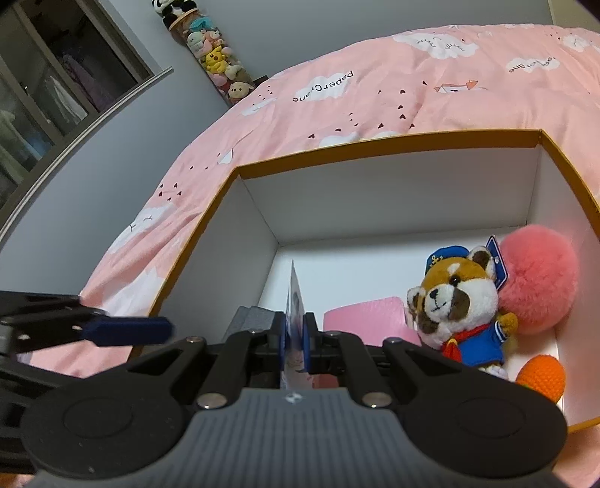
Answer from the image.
Let me know the depth of the spot at pixel (293, 21).
=> 58.8 inches
What's the camera's distance to the pink blanket at (375, 105)?
=> 17.6 inches
Figure out whether the spot at pixel (460, 55) or the spot at pixel (513, 169) is nearer the camera.
=> The spot at pixel (513, 169)
Does the camera see the spot at pixel (409, 135) from a shorter distance than the spot at pixel (529, 261)? Return a boolean.
=> False
Which one is closer up, the spot at pixel (273, 115) or the spot at pixel (440, 167)?
=> The spot at pixel (440, 167)
Estimate, in the real 3D scene, the distance from the spot at pixel (460, 55) to the pink blanket at (375, 105).
=> 13.8 inches
